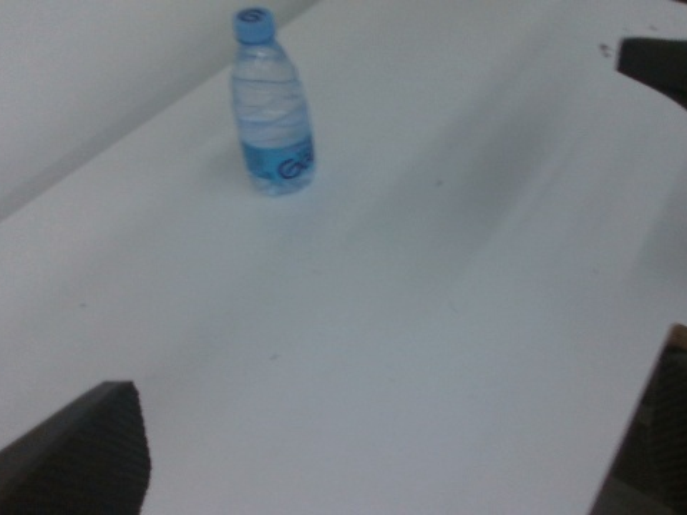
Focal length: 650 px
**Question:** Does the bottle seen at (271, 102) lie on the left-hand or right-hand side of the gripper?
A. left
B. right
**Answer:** A

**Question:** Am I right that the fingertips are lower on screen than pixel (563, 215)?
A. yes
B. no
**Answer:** A

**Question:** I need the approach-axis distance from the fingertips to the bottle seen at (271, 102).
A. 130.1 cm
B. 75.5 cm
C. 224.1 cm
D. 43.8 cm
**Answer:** D

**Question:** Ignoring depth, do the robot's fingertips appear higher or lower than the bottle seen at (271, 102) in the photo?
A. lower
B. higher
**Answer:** A

